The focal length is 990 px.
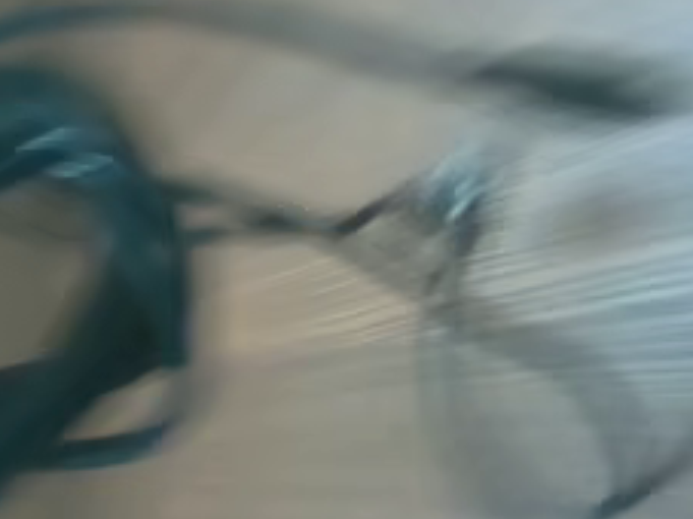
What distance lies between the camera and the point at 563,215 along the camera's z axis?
0.28 m

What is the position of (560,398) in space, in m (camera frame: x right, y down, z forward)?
(0.060, 0.039, 0.280)

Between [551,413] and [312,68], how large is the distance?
0.20 m

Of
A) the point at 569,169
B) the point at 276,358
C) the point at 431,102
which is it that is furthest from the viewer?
the point at 276,358

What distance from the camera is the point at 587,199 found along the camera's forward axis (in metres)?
0.27

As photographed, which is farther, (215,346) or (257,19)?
(215,346)

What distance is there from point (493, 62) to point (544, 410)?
10.6 cm

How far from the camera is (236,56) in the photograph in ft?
1.62

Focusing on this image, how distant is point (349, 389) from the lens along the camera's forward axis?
39.5cm

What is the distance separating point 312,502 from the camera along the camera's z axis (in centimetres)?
42.7

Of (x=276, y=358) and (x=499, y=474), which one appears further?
(x=276, y=358)

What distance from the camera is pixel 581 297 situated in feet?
0.89

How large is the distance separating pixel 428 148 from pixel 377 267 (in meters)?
0.06

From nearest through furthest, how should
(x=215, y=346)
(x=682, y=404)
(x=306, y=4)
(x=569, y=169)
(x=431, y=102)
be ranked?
(x=682, y=404) < (x=569, y=169) < (x=431, y=102) < (x=306, y=4) < (x=215, y=346)

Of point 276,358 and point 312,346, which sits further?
point 276,358

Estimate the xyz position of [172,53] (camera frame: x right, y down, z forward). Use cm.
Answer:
(-10.2, -12.1, 58.1)

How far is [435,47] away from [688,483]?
166 millimetres

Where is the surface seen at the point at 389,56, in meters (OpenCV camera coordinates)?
(0.016, -0.074, 0.361)

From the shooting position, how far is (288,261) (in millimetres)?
443

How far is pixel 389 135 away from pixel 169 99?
263mm

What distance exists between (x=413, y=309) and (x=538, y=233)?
2.93 inches

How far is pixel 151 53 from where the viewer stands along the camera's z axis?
61.9 cm

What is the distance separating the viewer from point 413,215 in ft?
1.14
